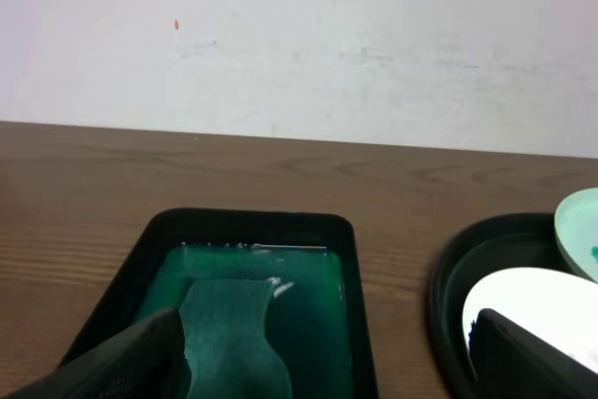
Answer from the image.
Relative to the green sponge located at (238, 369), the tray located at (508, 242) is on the right in the image.
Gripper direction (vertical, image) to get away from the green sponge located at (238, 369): up.
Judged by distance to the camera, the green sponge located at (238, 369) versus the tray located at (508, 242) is closer.
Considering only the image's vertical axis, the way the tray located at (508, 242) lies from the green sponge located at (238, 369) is up.
